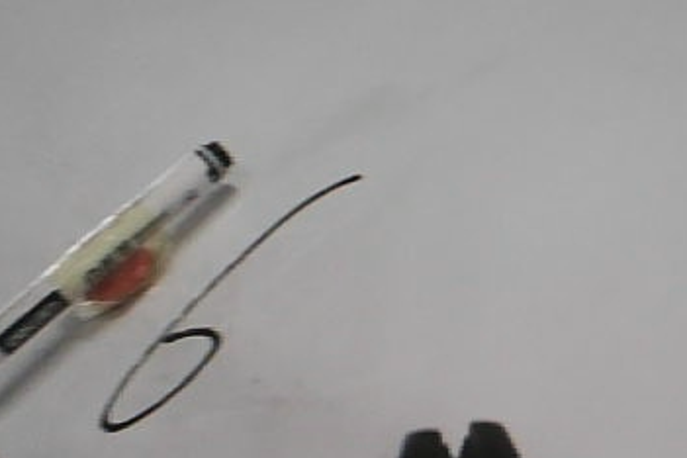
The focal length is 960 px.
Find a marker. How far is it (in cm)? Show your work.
Position in the image: (106, 269)
Edge pixels: (60, 258), (102, 309)
Size in the image = √((102 − 60)² + (309 − 258)²) = 66 px
Actual size ≈ 2.5 cm
Distance = focal length × actual size / size in the image = 960 × 2.5 / 66 = 36.4 cm
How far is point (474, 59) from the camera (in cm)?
39.0
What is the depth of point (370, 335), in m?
0.323
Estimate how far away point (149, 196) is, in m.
0.379
